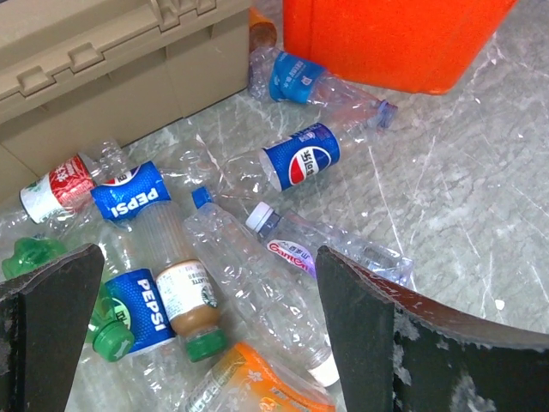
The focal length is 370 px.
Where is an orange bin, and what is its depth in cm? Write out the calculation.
Location: (401, 45)
Opposite edges: (285, 47), (481, 47)
Size in the image = 481 - 285 = 196 px
True size ≈ 22.9 cm
Distance = focal length × true size / size in the image = 370 × 22.9 / 196 = 43.2 cm
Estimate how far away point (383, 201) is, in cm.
43.6
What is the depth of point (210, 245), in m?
0.374
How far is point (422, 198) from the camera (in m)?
0.432
